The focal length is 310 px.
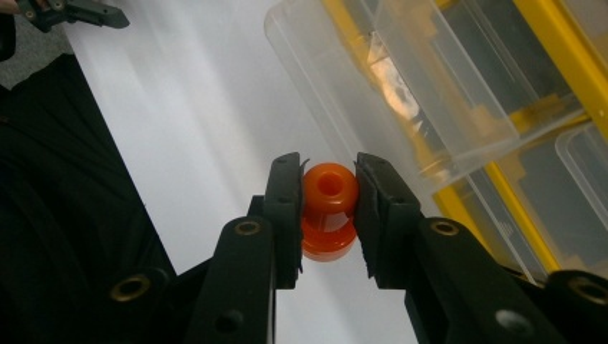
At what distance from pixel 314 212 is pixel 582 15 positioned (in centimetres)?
14.3

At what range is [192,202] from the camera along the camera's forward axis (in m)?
0.341

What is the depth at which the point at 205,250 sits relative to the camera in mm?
337

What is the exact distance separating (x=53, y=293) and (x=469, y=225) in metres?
0.458

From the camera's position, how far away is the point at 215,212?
1.115ft

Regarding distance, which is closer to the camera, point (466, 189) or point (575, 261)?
point (575, 261)

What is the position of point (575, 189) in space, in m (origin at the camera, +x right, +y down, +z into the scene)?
(0.169, 0.011, 0.191)

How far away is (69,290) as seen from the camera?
35.8 cm

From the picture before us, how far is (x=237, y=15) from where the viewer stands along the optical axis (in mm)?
361

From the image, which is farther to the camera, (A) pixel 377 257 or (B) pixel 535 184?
(B) pixel 535 184

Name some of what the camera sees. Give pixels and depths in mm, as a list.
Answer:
- orange spool (329, 209): 96 mm

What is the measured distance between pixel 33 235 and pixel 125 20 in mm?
274

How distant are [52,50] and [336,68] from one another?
1119 millimetres

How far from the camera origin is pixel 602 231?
0.619 ft

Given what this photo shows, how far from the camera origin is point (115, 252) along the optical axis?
0.401 metres

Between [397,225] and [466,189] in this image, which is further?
[466,189]

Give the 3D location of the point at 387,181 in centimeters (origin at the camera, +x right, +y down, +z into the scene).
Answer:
(2.4, 0.3, 8.8)

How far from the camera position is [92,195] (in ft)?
1.324
